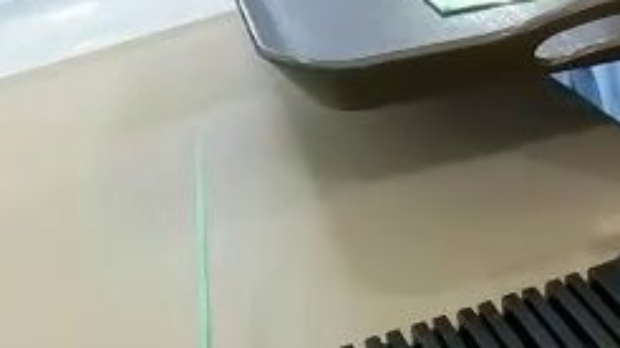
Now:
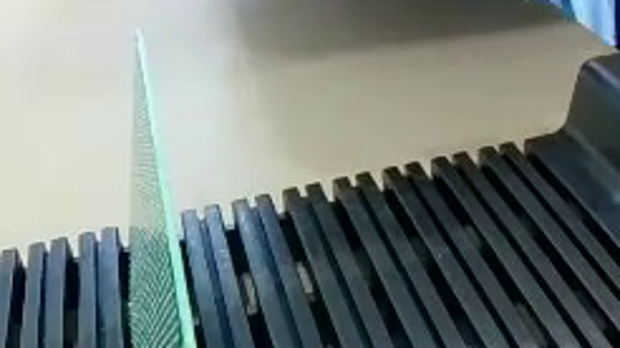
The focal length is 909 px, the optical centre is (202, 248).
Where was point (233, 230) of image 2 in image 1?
out of view
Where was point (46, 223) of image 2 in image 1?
out of view
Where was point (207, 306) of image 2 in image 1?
out of view
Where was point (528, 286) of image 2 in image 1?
out of view
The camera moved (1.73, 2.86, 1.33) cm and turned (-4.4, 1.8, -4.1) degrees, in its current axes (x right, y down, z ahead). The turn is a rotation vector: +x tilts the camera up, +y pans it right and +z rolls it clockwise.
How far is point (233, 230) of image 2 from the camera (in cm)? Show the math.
In image 1: out of view, so can't triangulate
Depth by eye ≈ 28.3 cm
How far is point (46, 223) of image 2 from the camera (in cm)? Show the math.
In image 1: out of view, so can't triangulate
Depth by eye ≈ 31.5 cm
